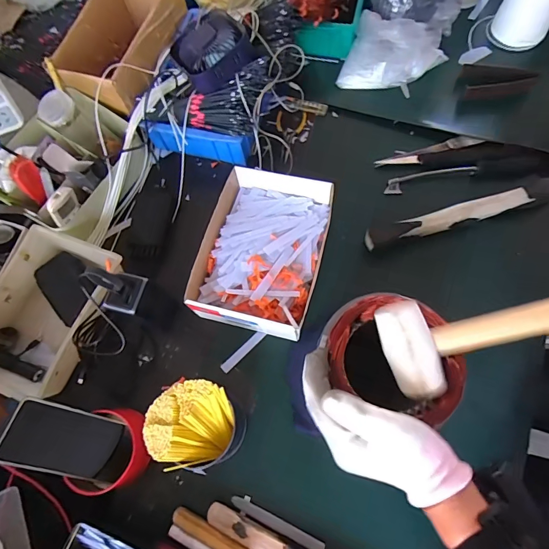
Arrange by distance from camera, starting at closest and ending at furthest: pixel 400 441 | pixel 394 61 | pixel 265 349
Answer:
pixel 400 441 → pixel 265 349 → pixel 394 61

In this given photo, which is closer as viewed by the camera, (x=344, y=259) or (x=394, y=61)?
(x=344, y=259)

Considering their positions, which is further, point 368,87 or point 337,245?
point 368,87

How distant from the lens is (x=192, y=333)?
0.590 meters

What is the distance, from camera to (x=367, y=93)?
0.716 metres

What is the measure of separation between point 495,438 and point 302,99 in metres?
0.658

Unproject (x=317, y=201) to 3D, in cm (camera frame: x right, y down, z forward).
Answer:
(7.3, -12.4, 61.3)

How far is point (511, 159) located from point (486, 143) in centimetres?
5.0

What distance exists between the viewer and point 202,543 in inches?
18.48

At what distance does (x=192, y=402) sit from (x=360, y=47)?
70.8 cm

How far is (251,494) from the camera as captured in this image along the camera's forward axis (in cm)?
49.9

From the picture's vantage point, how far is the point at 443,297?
57.5cm

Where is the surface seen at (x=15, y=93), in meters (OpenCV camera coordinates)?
(-0.453, -0.316, 0.637)

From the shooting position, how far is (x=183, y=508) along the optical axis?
489 mm

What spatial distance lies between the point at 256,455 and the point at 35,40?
3.492ft

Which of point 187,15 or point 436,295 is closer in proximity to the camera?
point 436,295

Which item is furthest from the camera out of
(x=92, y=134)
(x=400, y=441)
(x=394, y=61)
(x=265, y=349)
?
(x=394, y=61)

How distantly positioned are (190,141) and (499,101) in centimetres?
59.3

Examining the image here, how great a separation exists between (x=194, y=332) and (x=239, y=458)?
0.199 meters

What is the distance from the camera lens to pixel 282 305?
0.535m

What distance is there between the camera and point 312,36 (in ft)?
2.308

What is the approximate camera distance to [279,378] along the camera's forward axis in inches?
21.85

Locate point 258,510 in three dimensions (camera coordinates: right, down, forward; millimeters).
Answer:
(-22, 316, 488)
